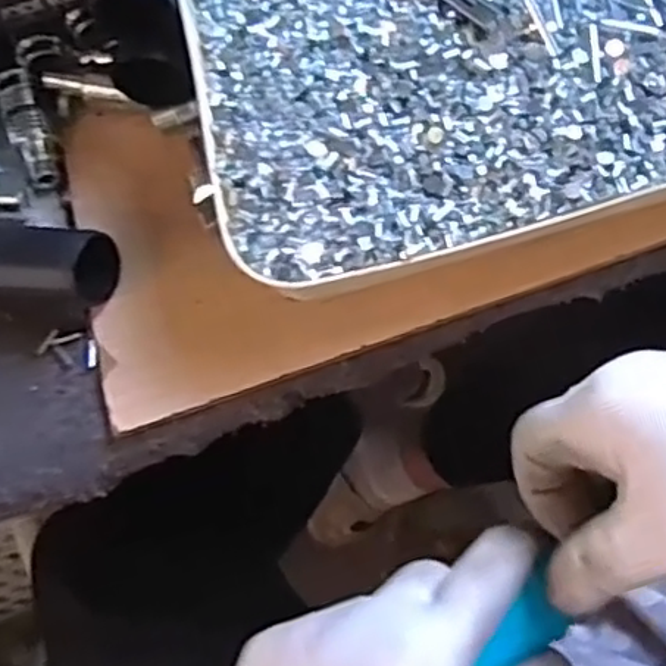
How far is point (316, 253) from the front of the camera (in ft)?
1.104

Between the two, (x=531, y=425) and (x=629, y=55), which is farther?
(x=629, y=55)

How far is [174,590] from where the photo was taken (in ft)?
1.942

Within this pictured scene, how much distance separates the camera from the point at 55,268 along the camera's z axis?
37.8cm

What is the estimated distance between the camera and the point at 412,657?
0.263 m

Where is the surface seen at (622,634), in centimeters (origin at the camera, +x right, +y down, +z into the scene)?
(16.9, 17.4, 46.6)

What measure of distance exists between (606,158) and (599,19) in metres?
0.069

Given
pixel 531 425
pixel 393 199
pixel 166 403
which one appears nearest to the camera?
pixel 531 425

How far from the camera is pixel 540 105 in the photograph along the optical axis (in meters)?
0.337

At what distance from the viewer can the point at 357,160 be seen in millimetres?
343

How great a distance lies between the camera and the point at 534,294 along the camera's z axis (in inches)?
14.50

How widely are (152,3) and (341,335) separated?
16.2cm

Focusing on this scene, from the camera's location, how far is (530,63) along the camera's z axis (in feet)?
1.124

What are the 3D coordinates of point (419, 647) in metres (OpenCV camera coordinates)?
(0.029, 0.097, 0.265)

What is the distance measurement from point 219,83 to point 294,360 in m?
0.124

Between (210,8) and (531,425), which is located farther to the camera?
(210,8)

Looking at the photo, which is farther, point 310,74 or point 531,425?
point 310,74

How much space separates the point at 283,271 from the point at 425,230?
0.193ft

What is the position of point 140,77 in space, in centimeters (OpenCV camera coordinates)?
(-8.4, -11.8, 39.3)

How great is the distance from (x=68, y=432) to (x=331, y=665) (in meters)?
0.177

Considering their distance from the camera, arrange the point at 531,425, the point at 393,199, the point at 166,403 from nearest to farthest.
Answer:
the point at 531,425
the point at 393,199
the point at 166,403

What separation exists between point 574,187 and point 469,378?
1.523 feet

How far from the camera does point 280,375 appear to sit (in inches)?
14.86
